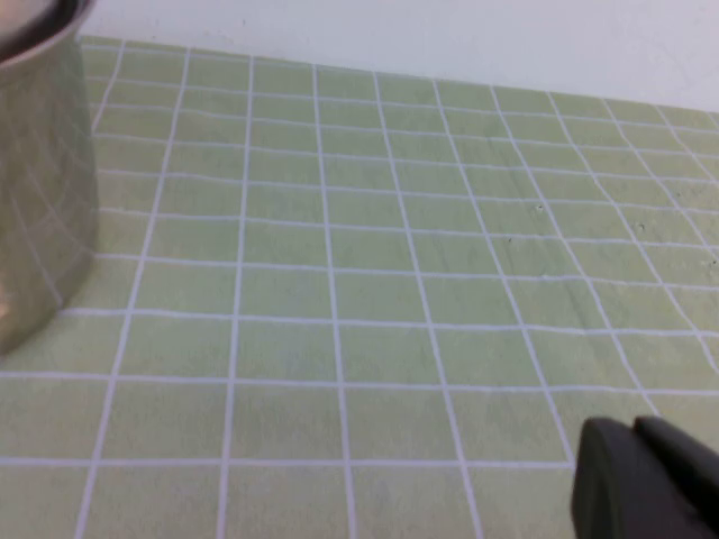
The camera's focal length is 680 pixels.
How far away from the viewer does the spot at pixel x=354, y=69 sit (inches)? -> 22.1 inches
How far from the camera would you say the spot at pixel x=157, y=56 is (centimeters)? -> 52.0 centimeters
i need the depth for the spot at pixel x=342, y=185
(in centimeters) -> 43.4 centimeters
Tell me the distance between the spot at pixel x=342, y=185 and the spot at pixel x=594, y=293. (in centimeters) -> 16.6 centimeters
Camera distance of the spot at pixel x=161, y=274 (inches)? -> 13.7 inches
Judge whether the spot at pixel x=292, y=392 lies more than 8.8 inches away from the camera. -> yes
